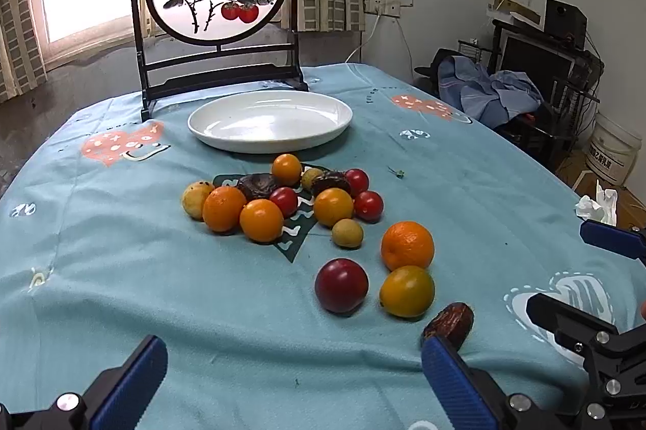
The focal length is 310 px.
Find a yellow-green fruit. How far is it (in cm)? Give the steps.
Pixel: (406, 291)
Opposite edges: (407, 265), (407, 319)
Apparent span = 319 − 265 = 54 px
Physical span ≈ 3.8 cm
Depth = focal length × physical span ÷ apparent span = 310 × 3.8 ÷ 54 = 21.8 cm
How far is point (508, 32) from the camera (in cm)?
105.6
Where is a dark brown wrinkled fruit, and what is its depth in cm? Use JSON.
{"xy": [448, 324], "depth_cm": 17.7}
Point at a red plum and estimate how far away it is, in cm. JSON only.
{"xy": [342, 285], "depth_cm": 21.0}
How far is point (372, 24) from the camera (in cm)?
111.7
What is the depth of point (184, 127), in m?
0.476
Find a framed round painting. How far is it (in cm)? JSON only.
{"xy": [216, 6], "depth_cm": 49.3}
